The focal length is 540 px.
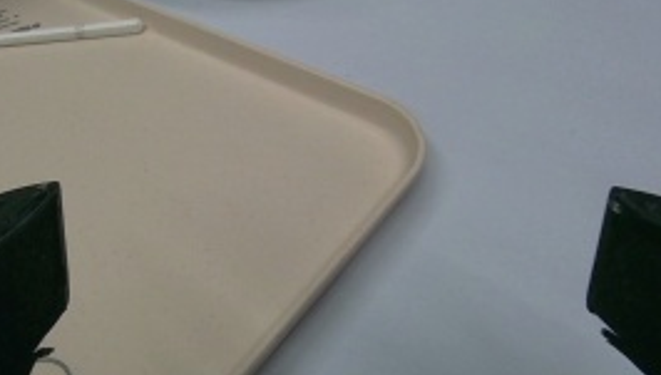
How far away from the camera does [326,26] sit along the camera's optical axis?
301 millimetres

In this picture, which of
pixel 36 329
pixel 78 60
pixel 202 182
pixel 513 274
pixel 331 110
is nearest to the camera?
pixel 36 329

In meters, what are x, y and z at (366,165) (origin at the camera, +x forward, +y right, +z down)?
(0.224, 0.014, -0.009)

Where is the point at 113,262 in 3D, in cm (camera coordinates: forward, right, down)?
(19.0, -7.9, 2.7)

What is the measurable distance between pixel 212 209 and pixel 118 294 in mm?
47

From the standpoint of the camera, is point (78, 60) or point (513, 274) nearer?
point (513, 274)

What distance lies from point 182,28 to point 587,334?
233 mm

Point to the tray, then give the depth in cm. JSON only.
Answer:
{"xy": [282, 95], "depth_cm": 25.5}

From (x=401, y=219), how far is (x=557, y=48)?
0.145 metres

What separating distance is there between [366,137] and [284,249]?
2.63 inches

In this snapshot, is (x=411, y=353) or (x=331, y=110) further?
(x=331, y=110)

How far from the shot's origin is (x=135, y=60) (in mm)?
276

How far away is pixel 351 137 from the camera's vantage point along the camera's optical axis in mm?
234

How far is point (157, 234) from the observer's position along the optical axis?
0.198m

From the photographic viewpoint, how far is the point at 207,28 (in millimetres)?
278

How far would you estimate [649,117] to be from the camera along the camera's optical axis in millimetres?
249

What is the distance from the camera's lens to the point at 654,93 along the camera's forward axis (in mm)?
261

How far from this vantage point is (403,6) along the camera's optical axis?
31.6cm
